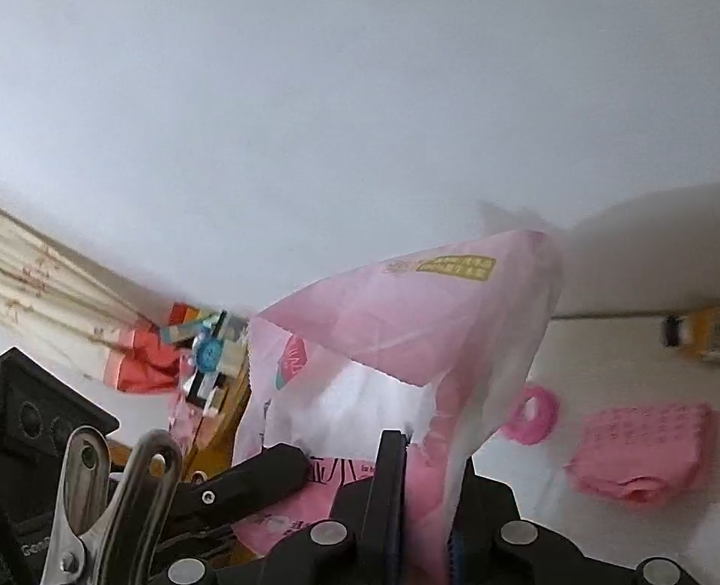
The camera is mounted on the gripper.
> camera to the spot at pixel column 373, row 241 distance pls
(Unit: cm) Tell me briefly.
About 39.1 cm.
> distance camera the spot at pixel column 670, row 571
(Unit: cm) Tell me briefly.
Estimated at 5.5 cm.
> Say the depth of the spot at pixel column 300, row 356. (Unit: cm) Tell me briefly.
Estimated at 17.2 cm.
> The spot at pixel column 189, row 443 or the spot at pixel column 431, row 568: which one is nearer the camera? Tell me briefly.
The spot at pixel column 431, row 568 sits closer.
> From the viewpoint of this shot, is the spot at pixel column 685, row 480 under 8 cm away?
Nope.
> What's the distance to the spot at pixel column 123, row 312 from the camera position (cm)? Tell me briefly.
I'd estimate 186.8 cm.
